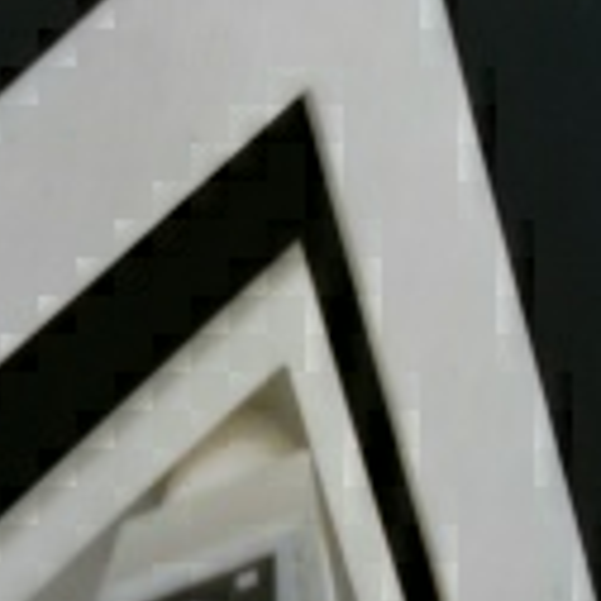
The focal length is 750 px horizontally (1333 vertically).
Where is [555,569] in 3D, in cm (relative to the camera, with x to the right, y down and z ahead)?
(4.0, 2.4, 12.3)

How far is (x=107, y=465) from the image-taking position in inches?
4.62

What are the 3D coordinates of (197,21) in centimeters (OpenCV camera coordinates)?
(-1.5, -2.3, 11.2)

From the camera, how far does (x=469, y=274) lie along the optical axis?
0.385ft

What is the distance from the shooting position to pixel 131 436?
11.8 centimetres

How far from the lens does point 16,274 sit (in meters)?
0.11

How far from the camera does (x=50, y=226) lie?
0.371 ft

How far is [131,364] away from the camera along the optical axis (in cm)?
11.7

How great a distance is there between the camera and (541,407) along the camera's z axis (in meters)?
0.12

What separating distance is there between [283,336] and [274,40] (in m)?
0.03

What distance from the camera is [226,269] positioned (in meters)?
0.12

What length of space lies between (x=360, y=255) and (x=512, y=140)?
0.04 metres

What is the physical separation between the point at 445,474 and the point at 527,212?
40 mm

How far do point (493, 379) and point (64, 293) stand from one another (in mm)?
67

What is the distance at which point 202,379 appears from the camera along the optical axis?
0.12 metres

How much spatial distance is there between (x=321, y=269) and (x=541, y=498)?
40 mm

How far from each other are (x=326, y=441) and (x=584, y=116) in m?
0.06

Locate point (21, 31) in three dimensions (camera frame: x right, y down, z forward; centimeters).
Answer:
(-5.2, -2.8, 13.8)
